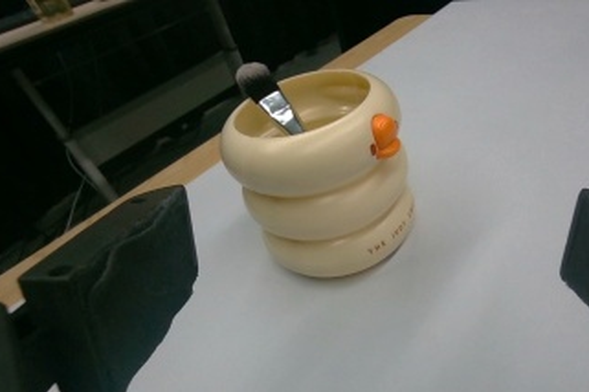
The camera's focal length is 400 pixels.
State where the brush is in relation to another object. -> Inside the cream holder
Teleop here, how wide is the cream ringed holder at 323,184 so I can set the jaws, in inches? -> 3.5 inches
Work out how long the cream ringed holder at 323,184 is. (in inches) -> 5.0 inches
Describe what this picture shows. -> A cream ringed holder with an orange beak-like detail stands on a white surface with a makeup brush in it, between two dark gripper fingers.
